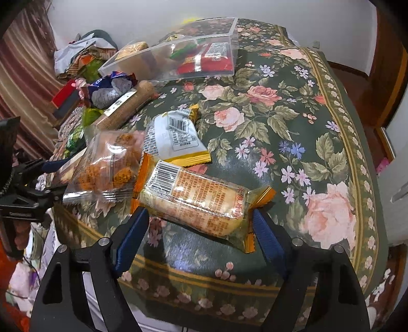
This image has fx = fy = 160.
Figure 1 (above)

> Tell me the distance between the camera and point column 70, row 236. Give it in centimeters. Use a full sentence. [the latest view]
Looking through the camera, point column 70, row 236 is about 13.1 centimetres away.
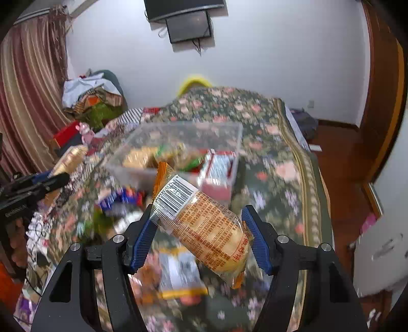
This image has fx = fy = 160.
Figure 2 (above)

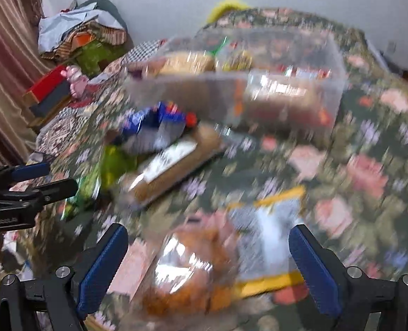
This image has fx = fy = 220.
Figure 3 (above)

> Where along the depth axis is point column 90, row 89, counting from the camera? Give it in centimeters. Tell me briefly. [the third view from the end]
Point column 90, row 89 is at a depth of 16.8 centimetres.
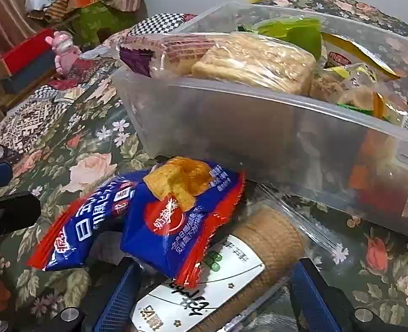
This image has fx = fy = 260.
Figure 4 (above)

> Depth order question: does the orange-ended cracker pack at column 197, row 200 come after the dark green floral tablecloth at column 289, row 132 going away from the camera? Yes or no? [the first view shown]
No
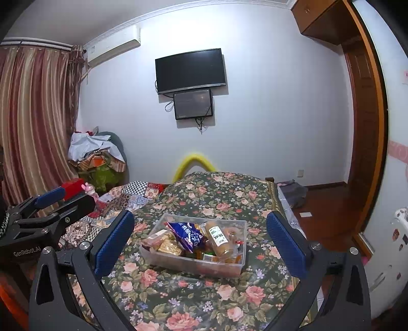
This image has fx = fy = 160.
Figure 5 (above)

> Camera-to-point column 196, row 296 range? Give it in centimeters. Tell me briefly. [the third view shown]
The depth of point column 196, row 296 is 10.8 centimetres.
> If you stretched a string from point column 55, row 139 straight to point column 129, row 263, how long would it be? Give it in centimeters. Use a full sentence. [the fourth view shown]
The Euclidean distance from point column 55, row 139 to point column 129, row 263 measures 26.7 centimetres.
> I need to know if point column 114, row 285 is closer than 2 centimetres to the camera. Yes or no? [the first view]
No
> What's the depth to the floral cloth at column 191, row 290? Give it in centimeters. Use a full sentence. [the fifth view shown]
The distance between the camera and the floral cloth at column 191, row 290 comes out to 28.7 centimetres.
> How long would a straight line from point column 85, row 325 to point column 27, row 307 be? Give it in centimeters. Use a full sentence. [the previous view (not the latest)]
The Euclidean distance from point column 85, row 325 to point column 27, row 307 measures 10.4 centimetres.
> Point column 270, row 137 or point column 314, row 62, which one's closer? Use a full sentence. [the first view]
Measured from the camera, the closer of point column 314, row 62 and point column 270, row 137 is point column 270, row 137.
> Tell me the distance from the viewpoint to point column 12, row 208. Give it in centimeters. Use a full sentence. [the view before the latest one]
The camera sees point column 12, row 208 at a depth of 9.9 centimetres.
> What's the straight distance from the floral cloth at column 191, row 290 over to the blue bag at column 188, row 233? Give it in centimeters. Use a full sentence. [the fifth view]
Measured in 3D, the distance from the floral cloth at column 191, row 290 to the blue bag at column 188, row 233 is 14.7 centimetres.
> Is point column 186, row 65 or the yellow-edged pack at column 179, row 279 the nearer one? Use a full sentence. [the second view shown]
Of point column 186, row 65 and the yellow-edged pack at column 179, row 279, the one in front from the camera's view is the yellow-edged pack at column 179, row 279.
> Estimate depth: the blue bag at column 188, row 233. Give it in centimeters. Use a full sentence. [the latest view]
The blue bag at column 188, row 233 is at a depth of 33.4 centimetres.
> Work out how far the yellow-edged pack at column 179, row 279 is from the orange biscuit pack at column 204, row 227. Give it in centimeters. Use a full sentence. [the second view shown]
As the crow flies, the yellow-edged pack at column 179, row 279 to the orange biscuit pack at column 204, row 227 is 13.3 centimetres.
